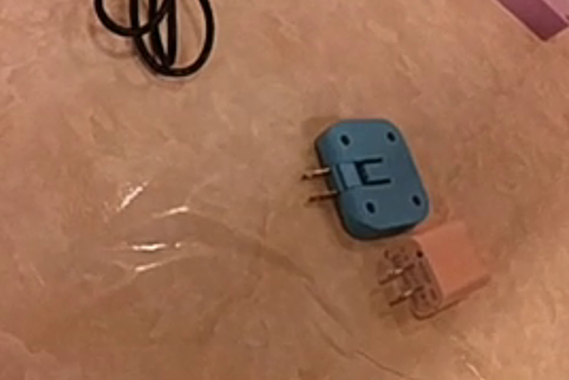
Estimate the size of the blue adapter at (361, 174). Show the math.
Real span ≈ 6.6 cm
Edges: (342, 122), (385, 235)
Span in the image = √((385 - 342)² + (235 - 122)²) = 121 px
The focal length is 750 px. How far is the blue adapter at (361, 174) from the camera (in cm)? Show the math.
Distance from the camera = focal length · real span / span in the image = 750 · 6.6 / 121 = 40.9 cm
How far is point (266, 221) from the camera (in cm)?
37.0
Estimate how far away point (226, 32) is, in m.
0.408
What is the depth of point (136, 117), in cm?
35.0
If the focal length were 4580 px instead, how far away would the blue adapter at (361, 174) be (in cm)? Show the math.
Distance from the camera = focal length · real span / span in the image = 4580 · 6.6 / 121 = 249.8 cm
